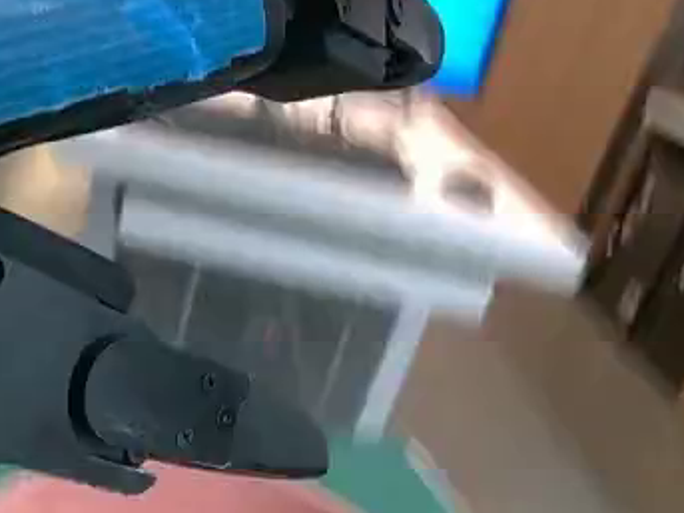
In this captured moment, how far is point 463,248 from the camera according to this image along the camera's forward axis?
1.074 metres

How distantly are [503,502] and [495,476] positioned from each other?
95 mm

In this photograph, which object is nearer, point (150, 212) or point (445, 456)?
point (150, 212)

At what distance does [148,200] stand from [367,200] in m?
0.289

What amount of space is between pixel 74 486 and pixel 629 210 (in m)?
3.053

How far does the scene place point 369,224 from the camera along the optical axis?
3.426 feet

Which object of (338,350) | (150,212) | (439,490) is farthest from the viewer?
(338,350)

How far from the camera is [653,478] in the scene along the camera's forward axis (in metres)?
2.118

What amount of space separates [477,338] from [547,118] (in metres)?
1.288

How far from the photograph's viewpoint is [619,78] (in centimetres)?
326.0

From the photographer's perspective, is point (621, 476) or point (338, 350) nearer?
point (338, 350)

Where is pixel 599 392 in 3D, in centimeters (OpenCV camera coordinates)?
(80.7, 42.9, 251.2)

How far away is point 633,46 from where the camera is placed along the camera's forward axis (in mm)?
3226

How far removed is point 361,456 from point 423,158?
0.870 meters

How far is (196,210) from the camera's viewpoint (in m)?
1.017

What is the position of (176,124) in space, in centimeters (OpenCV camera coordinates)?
(-23.1, -18.3, 108.0)

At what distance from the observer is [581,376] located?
2.581m

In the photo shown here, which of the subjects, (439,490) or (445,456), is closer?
(439,490)

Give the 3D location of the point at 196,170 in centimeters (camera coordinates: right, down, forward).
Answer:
(-18.5, -10.8, 98.2)

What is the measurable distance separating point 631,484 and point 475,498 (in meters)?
0.529

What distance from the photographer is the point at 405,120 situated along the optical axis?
1.605 m

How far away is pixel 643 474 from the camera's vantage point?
6.969 ft

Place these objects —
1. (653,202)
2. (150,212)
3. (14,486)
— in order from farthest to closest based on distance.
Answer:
(653,202) > (150,212) > (14,486)
